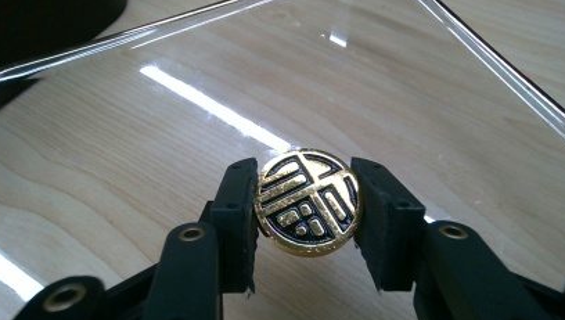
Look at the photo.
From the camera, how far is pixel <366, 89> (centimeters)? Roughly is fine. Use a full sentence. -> Along the camera's viewing axis, pixel <366, 89> is 18 cm out.
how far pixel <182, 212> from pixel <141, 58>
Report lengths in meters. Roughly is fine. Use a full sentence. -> Pixel <141, 58> lies at a distance from pixel <182, 212> of about 0.11 m.
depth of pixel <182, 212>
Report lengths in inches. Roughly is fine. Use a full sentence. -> Pixel <182, 212> sits 6 in from the camera.
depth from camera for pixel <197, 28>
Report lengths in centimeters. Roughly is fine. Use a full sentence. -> The depth of pixel <197, 28> is 21 cm.
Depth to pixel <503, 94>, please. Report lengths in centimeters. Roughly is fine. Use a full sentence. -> The distance between the lens and pixel <503, 94> is 18 cm.
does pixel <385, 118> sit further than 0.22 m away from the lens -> Nope
